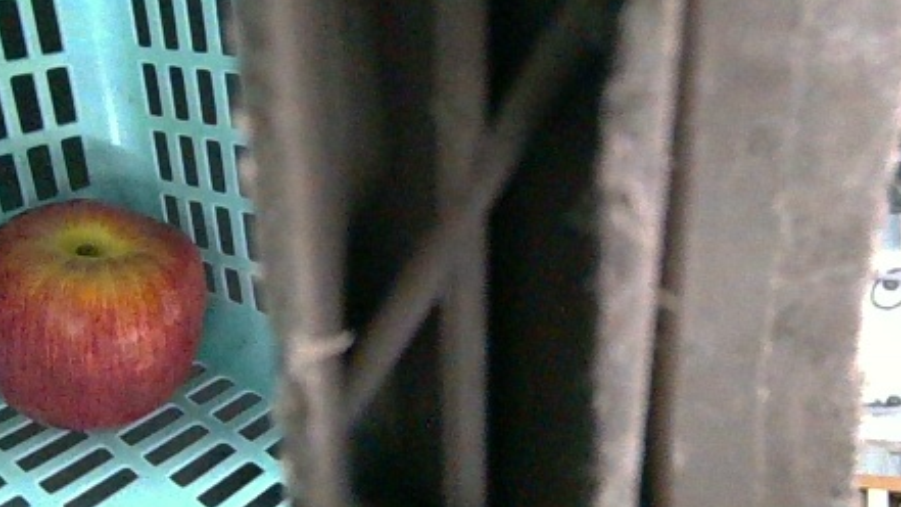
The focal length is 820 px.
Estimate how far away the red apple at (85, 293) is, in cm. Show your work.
True size ≈ 7.4 cm
Opposite edges: (49, 423), (111, 205)
Apparent size = sqrt((111 - 49)^2 + (423 - 205)^2) = 227 px
Depth = focal length * true size / apparent size = 820 * 7.4 / 227 = 26.7 cm
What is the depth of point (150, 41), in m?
0.288
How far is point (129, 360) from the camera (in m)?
0.264
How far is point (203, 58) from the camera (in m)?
0.279
